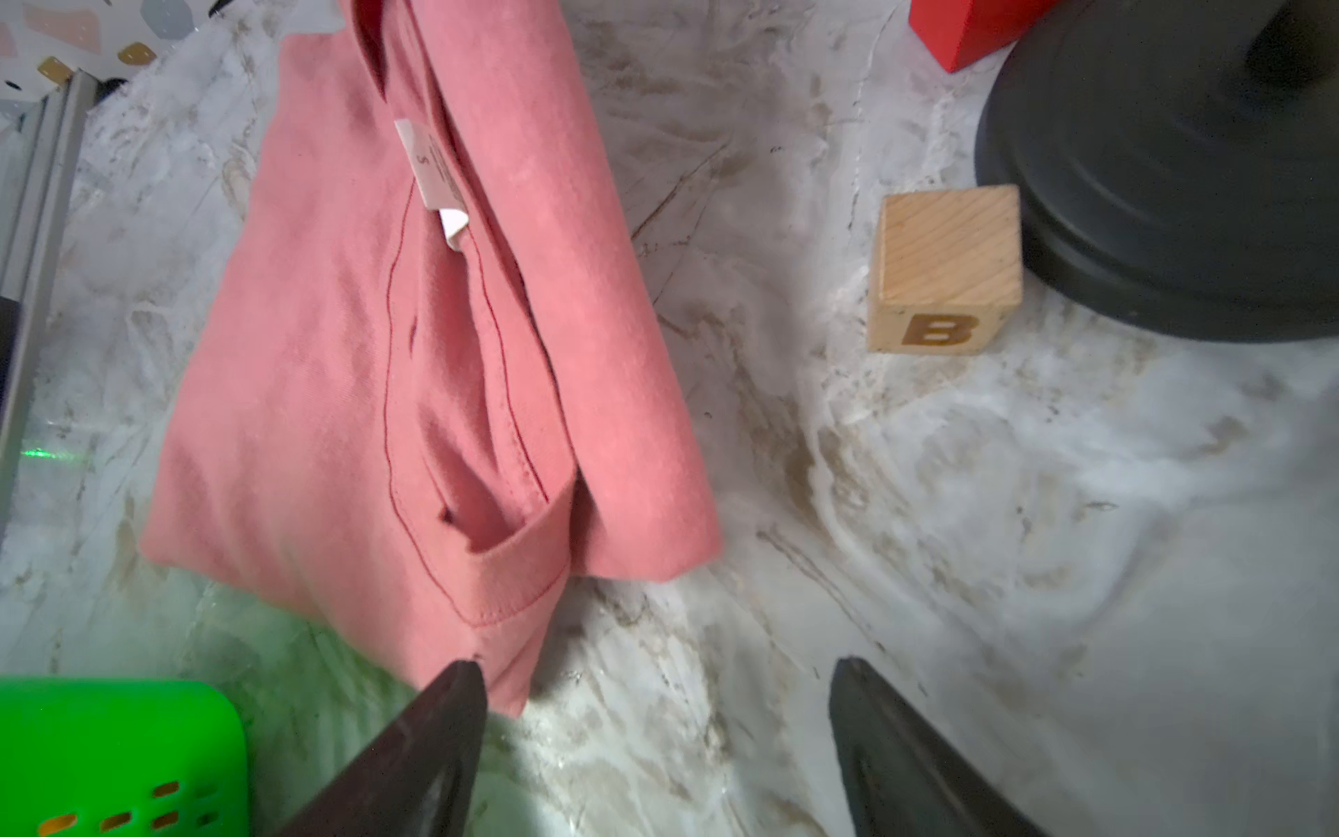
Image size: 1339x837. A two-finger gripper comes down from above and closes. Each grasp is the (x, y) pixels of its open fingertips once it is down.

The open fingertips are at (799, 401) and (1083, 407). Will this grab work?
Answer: No

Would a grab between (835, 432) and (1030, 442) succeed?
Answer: No

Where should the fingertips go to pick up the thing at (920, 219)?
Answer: [[829, 295], [1038, 294]]

